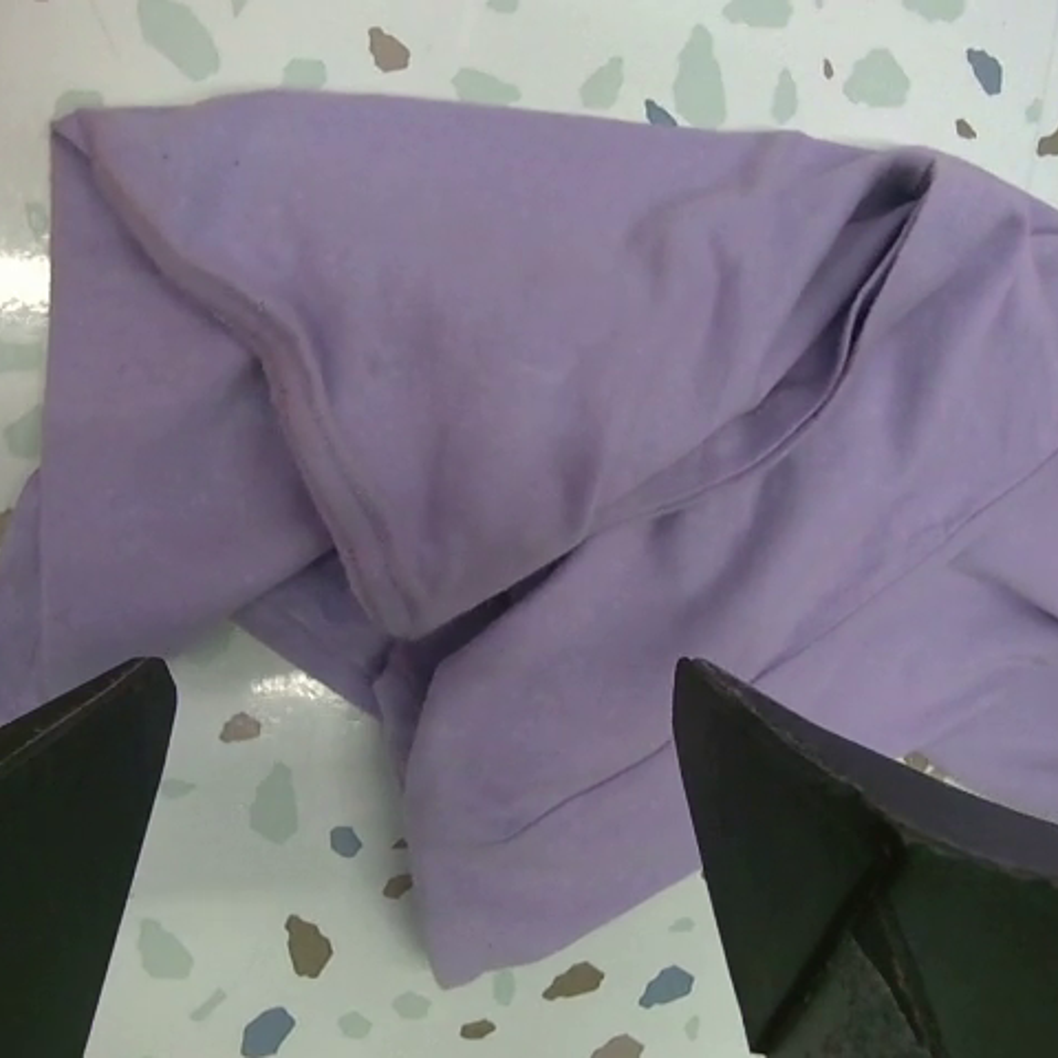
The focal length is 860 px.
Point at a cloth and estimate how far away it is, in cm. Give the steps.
Position in the image: (512, 408)
Edge pixels: (539, 957), (614, 122)
Apparent size = √((614 - 539)² + (957 - 122)²) = 838 px
Actual size ≈ 21.8 cm
Distance = focal length × actual size / apparent size = 860 × 21.8 / 838 = 22.4 cm
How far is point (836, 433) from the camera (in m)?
0.224
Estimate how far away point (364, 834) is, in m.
0.228
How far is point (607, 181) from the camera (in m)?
0.211
